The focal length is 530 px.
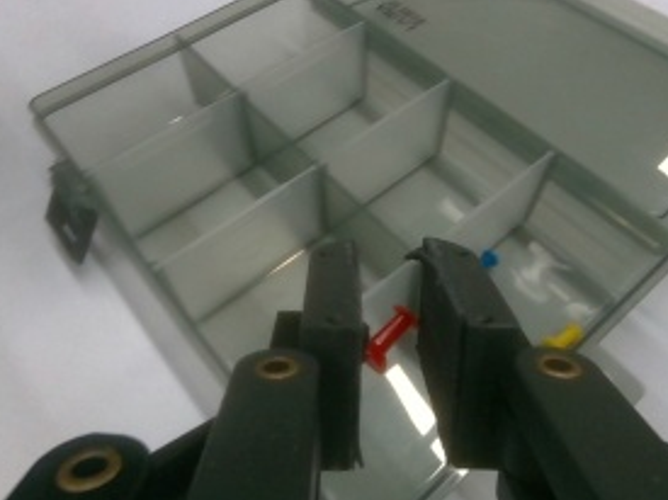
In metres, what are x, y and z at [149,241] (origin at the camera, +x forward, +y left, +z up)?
(0.213, 0.074, 0.003)

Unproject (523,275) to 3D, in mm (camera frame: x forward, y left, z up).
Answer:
(197, -71, -10)

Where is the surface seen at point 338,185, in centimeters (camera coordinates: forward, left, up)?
(17.3, -0.2, 2.1)

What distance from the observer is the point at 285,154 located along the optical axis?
0.645ft

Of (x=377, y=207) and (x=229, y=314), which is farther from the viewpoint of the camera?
(x=377, y=207)

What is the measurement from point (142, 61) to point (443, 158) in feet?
0.430

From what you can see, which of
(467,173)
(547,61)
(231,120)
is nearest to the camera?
(231,120)

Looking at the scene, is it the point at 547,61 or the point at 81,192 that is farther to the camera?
the point at 547,61

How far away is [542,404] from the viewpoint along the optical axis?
0.201ft

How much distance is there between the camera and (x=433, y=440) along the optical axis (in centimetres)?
16.9

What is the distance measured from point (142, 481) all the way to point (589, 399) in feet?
0.168

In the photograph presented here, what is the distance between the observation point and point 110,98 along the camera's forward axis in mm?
213

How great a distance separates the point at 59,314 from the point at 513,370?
18.2 cm

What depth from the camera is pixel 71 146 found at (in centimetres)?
20.6

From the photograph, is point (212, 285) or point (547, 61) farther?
point (547, 61)

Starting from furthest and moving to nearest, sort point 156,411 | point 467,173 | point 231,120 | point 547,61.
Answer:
point 547,61 → point 467,173 → point 231,120 → point 156,411

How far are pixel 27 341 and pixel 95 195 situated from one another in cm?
6.3

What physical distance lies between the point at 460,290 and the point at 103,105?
183mm

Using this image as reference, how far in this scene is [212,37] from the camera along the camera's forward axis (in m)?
0.226

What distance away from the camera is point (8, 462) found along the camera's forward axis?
6.80 inches

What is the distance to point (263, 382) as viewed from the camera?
0.217ft

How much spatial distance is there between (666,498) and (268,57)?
0.238m

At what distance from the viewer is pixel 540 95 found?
9.66 inches
